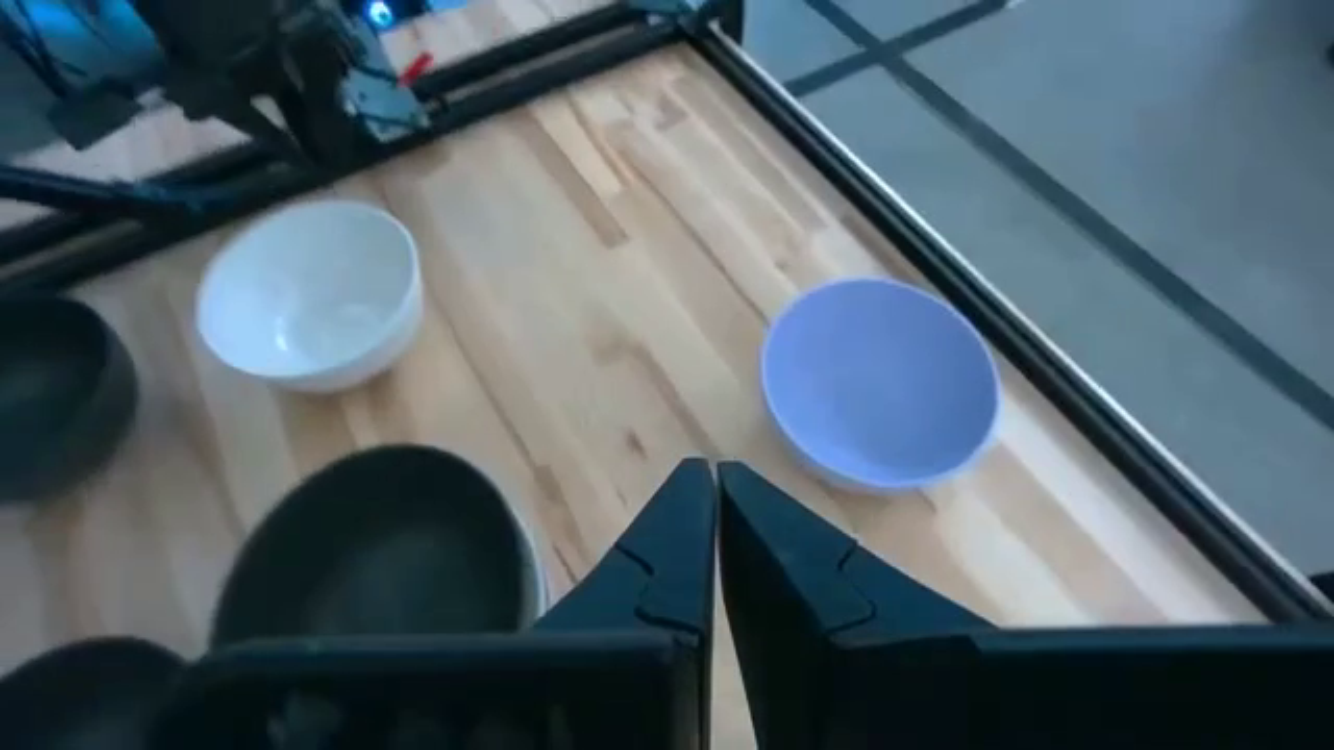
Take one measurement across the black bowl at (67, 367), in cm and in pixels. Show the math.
Physical span ~ 12.8 cm
Edge pixels: (68, 301), (68, 486)
Apparent span = 486 - 301 = 185 px
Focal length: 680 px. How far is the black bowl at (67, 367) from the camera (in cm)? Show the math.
Depth = focal length * physical span / apparent span = 680 * 12.8 / 185 = 47.0 cm
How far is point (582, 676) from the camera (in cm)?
3.4
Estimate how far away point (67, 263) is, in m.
0.553
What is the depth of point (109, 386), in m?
0.439
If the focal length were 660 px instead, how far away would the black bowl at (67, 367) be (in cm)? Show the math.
Depth = focal length * physical span / apparent span = 660 * 12.8 / 185 = 45.7 cm
